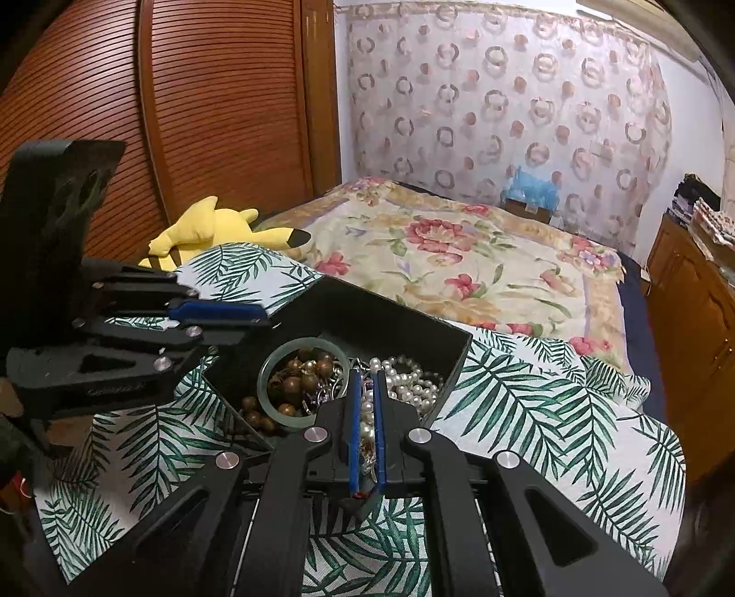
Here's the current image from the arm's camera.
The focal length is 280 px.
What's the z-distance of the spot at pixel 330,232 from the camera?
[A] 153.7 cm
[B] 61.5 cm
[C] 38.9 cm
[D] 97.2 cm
[D]

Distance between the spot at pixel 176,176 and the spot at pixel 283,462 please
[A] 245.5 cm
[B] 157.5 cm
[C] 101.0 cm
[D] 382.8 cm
[C]

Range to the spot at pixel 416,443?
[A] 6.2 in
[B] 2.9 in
[B]

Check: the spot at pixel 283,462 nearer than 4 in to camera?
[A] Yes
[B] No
[A]

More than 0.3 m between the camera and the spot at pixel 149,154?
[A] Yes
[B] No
[A]

